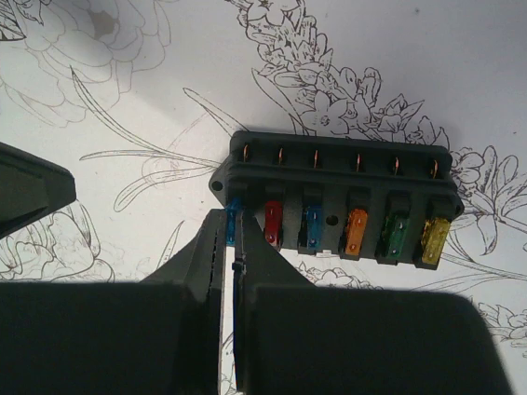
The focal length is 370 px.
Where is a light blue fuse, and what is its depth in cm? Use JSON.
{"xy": [313, 211], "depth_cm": 14.5}
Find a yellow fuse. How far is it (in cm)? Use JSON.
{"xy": [438, 227], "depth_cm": 14.1}
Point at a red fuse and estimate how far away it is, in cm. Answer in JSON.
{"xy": [274, 208], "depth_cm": 14.6}
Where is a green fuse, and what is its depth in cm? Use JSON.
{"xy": [396, 224], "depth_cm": 14.2}
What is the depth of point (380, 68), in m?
0.147
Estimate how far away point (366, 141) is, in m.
0.159
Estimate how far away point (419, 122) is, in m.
0.154
